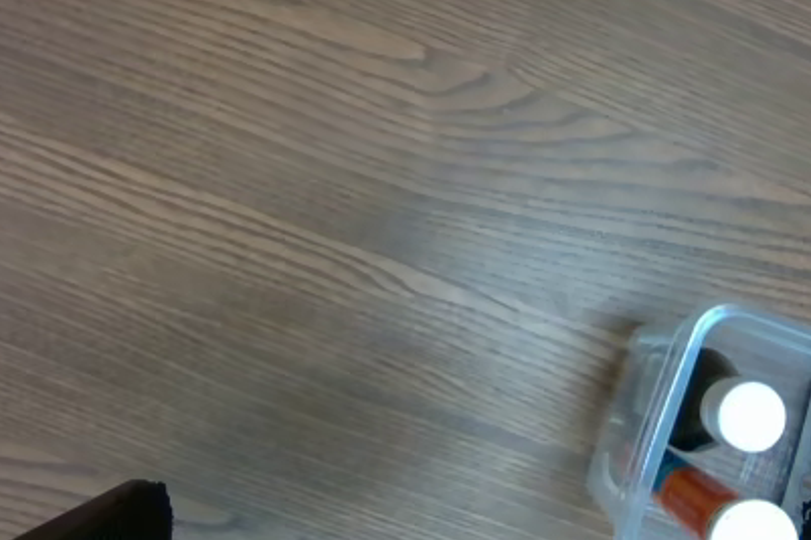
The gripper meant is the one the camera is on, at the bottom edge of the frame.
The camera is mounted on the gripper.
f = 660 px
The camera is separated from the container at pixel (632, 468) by 30.9 cm.
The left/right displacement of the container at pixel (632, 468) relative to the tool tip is 7.1 cm right.
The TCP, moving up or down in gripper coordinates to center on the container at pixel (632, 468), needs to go 14.0 cm down.
